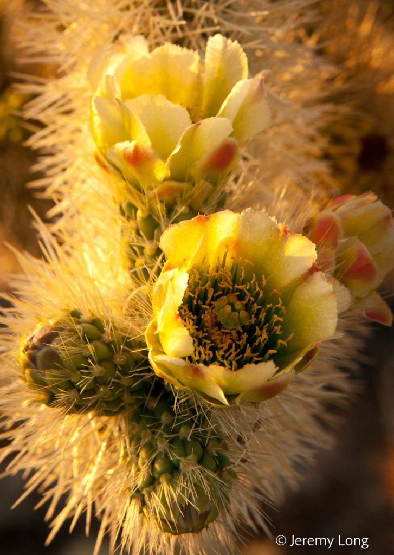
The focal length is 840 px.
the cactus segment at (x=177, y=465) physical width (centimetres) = 2.2
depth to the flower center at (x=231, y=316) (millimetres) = 177
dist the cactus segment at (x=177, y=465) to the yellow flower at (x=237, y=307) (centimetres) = 3.9
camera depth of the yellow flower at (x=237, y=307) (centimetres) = 17.8
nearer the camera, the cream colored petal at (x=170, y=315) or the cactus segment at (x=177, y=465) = cream colored petal
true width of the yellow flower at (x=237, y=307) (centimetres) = 3.9
